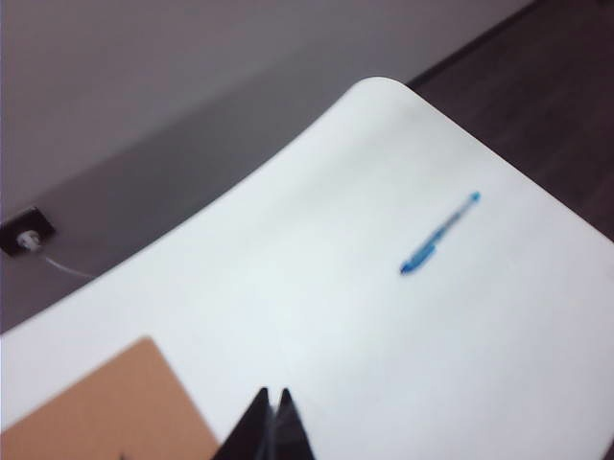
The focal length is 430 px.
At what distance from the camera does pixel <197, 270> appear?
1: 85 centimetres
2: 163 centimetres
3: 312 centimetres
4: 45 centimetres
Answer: 4
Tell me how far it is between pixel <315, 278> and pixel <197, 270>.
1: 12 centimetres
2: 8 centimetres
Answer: 1
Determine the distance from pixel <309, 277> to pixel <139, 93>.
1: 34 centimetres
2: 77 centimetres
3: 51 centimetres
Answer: 3
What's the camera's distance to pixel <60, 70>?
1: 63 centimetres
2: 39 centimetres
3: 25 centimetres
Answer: 1
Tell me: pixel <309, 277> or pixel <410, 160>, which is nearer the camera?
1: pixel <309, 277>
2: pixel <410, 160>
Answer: 1
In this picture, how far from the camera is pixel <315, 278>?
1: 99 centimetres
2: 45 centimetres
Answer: 2
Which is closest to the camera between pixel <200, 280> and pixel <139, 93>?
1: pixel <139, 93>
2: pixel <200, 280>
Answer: 2
